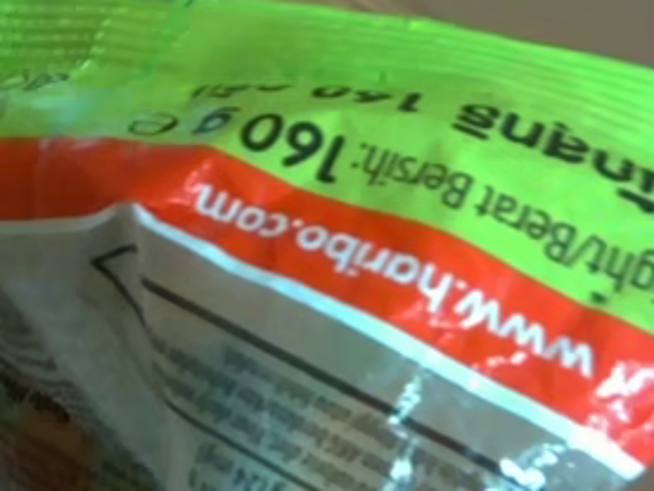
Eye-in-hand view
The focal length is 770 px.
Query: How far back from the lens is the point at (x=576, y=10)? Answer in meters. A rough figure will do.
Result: ~0.45 meters
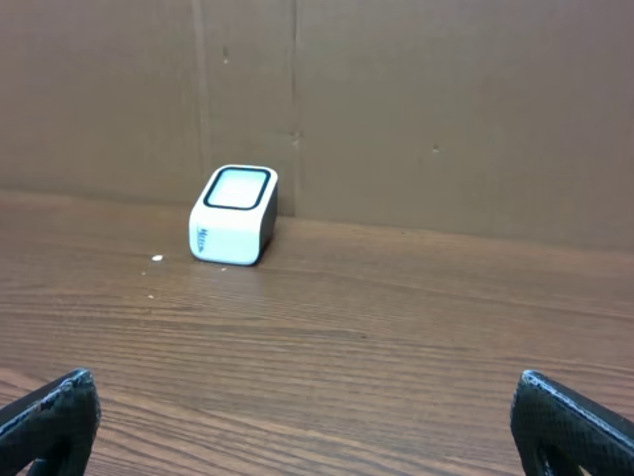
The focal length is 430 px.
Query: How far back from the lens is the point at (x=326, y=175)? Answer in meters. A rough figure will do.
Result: ~0.63 meters
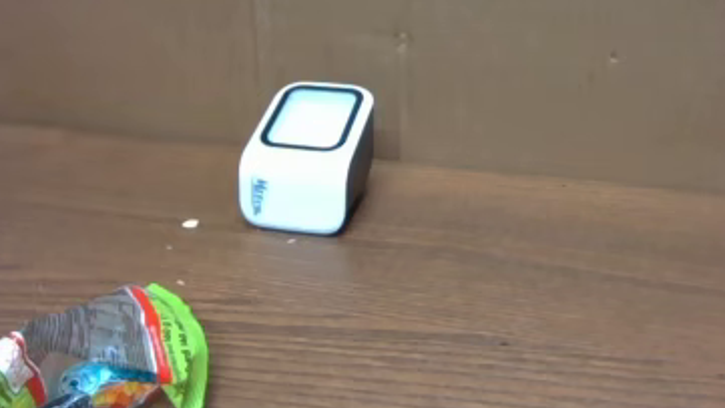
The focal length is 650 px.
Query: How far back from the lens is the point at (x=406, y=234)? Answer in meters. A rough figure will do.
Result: ~0.53 meters
